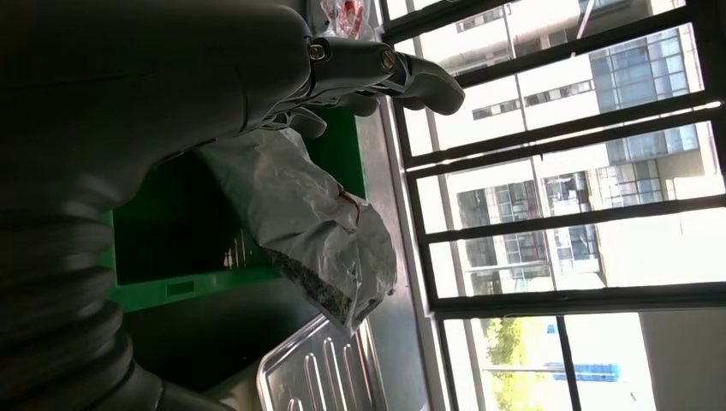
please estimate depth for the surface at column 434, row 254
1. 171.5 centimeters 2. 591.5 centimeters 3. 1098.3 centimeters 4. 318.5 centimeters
4
